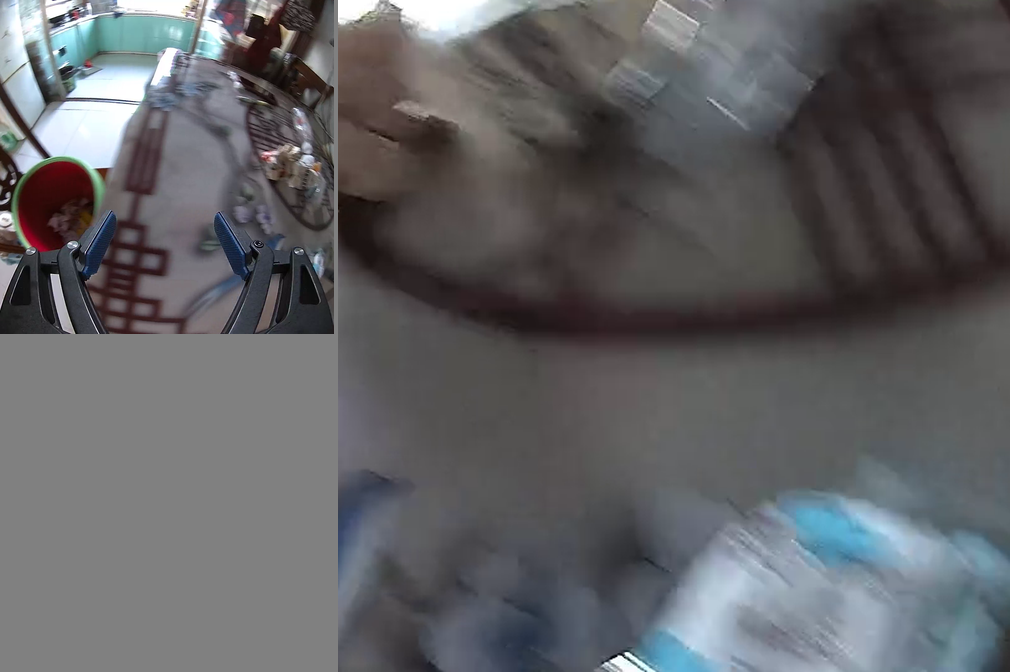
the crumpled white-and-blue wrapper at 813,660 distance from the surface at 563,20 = 198 mm
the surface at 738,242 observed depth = 217 mm
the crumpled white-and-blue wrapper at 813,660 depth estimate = 136 mm
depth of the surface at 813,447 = 184 mm
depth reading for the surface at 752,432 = 190 mm
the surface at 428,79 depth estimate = 249 mm
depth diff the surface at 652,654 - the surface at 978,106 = -68 mm
